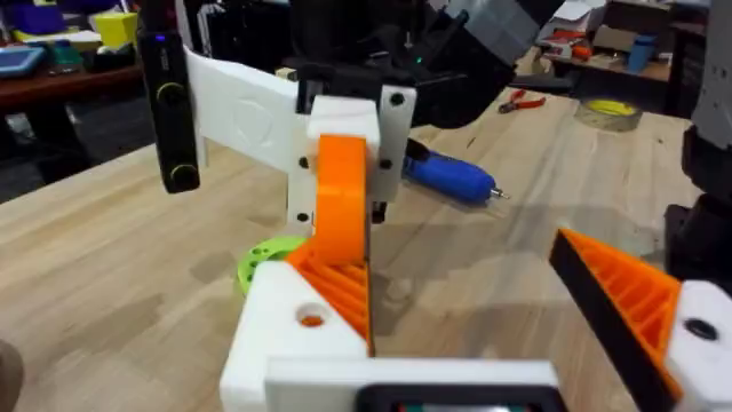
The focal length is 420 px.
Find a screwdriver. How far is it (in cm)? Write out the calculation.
Position in the image: (448, 175)
Opposite edges: (449, 195), (464, 162)
Size in the image = √((464 − 449)² + (195 − 162)²) = 36 px
True size ≈ 4.5 cm
Depth = focal length × true size ÷ size in the image = 420 × 4.5 ÷ 36 = 52.5 cm
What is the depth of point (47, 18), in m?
1.591
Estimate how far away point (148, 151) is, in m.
0.631
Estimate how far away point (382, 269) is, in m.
0.423
